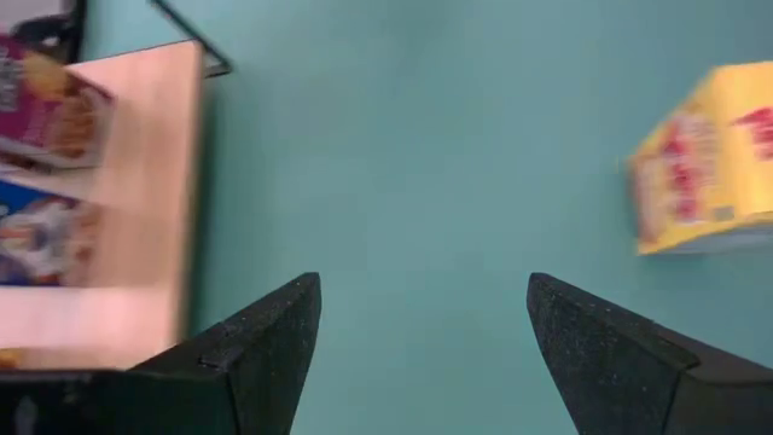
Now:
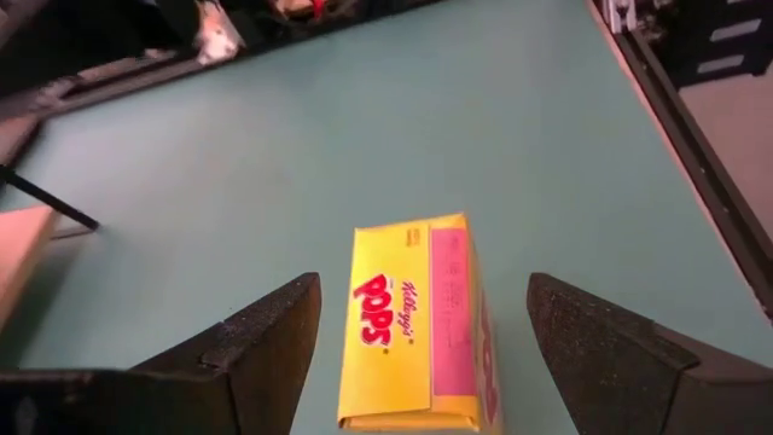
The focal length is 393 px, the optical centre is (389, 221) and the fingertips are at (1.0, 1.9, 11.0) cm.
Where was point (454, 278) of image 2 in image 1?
out of view
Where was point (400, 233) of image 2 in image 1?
out of view
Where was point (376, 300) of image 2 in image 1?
[770, 125]
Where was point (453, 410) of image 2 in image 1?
out of view
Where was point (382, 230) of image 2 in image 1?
[757, 65]
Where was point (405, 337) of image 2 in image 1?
out of view
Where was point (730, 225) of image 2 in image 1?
out of view
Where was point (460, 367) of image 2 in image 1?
out of view
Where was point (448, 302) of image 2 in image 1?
out of view
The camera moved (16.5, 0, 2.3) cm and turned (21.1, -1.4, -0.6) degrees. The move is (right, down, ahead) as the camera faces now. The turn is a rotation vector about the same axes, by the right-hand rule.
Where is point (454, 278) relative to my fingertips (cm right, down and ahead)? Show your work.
Match in image 1: out of view, so can't triangulate
Depth by eye: about 12.7 cm
Right of the camera = (x - centre x) * depth / focal length = (454 - 389) * 12.7 / 393 = 2.1 cm
Down from the camera = (y - centre y) * depth / focal length = (278 - 221) * 12.7 / 393 = 1.8 cm
Offset = (right, down, depth) - fingertips = (2.1, 1.8, 12.7) - (1.0, 1.9, 11.0) = (1.1, -0.1, 1.7) cm
Is that point where the fingertips would close? no
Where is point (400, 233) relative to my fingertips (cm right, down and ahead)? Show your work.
Match in image 1: out of view, so can't triangulate
Depth by eye: about 14.3 cm
Right of the camera = (x - centre x) * depth / focal length = (400 - 389) * 14.3 / 393 = 0.4 cm
Down from the camera = (y - centre y) * depth / focal length = (233 - 221) * 14.3 / 393 = 0.4 cm
Offset = (right, down, depth) - fingertips = (0.4, 0.4, 14.3) - (1.0, 1.9, 11.0) = (-0.6, -1.5, 3.3) cm
Is that point where the fingertips would close? no
